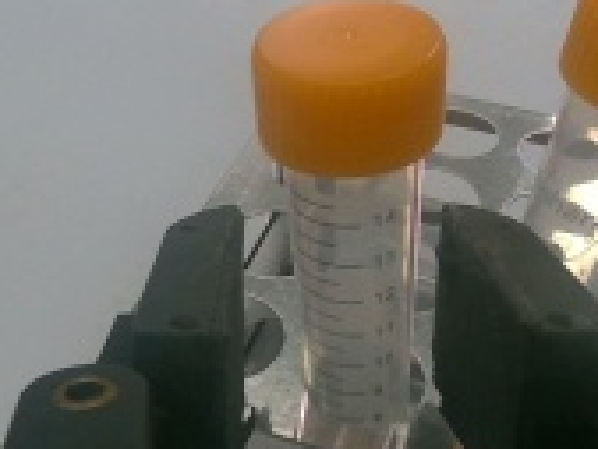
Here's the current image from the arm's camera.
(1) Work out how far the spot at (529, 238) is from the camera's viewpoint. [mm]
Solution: The depth is 93 mm.
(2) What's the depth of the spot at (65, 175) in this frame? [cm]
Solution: It's roughly 27.3 cm from the lens.
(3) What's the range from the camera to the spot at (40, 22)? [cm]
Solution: About 35.6 cm.
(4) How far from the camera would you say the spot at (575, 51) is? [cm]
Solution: Its depth is about 9.3 cm.
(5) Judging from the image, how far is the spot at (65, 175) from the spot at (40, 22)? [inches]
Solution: 4.6 in
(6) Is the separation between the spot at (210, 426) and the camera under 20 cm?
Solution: yes
